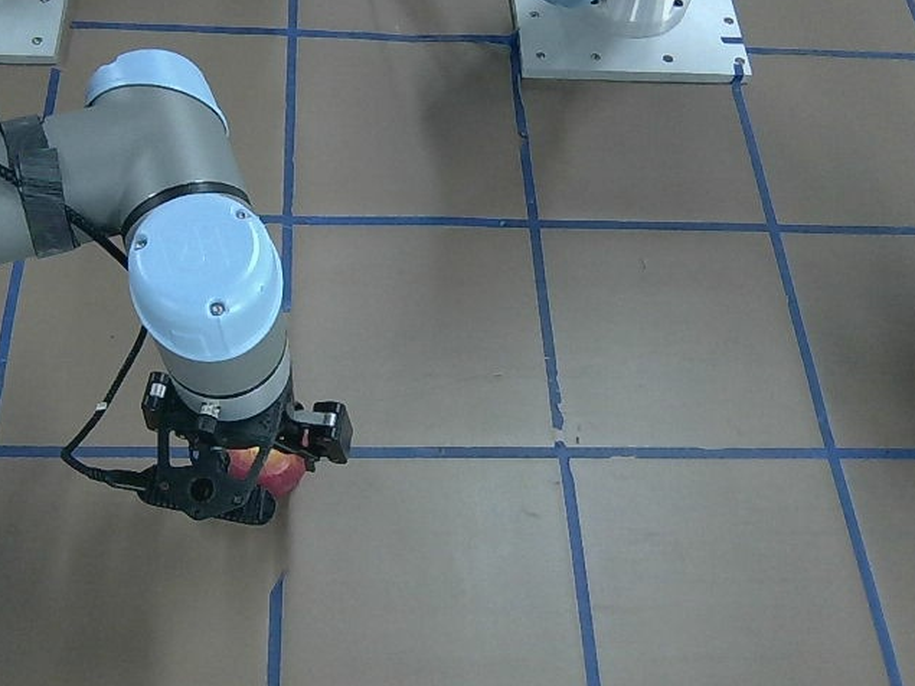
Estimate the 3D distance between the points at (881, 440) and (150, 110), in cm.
69.5
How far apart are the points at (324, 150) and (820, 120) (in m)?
0.528
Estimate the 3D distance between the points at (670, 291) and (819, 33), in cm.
41.4
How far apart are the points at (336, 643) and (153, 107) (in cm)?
44.1
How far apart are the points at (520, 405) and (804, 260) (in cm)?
33.4
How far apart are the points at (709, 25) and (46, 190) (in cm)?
82.9
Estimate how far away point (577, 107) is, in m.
1.055
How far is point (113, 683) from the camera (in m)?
0.753
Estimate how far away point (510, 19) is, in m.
1.103
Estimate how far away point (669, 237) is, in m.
0.984
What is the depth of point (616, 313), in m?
0.939
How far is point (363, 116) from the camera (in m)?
1.040
